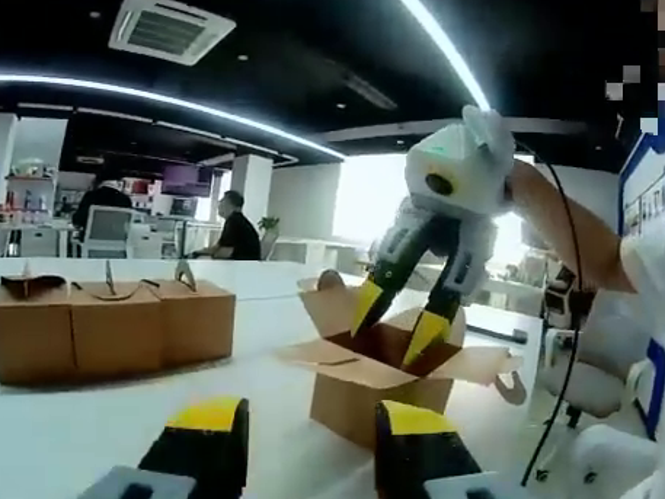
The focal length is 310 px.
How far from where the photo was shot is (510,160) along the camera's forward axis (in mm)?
200

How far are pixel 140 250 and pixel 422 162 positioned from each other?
3255 mm

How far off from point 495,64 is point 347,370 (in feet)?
10.77

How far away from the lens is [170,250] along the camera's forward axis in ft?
12.24

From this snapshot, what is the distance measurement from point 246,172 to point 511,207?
226.82 inches

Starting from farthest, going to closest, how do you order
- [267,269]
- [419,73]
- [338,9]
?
[419,73], [338,9], [267,269]

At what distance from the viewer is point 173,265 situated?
3.182 ft

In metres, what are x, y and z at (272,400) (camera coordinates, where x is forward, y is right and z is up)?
(0.275, -0.057, -0.150)

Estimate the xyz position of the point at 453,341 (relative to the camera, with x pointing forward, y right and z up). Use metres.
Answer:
(0.278, 0.121, -0.088)

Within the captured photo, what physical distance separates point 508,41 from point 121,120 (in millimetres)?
5641

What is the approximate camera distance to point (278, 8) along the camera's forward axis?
1.96 metres

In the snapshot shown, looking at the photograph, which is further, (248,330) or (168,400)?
(248,330)

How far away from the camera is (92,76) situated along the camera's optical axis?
2.48 meters

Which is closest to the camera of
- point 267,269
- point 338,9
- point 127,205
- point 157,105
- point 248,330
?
point 248,330

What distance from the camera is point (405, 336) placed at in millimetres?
306

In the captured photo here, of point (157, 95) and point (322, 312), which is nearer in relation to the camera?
point (322, 312)

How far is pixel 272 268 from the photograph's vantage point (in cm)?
122.8

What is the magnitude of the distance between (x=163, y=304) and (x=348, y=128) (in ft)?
16.39

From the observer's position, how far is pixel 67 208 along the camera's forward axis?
3.94 m

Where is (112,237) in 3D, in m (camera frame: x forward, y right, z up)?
(2.194, -1.913, 0.123)

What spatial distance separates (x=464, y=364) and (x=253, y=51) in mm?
3357

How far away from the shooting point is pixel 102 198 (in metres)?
2.09

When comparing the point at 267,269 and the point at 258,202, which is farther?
the point at 258,202
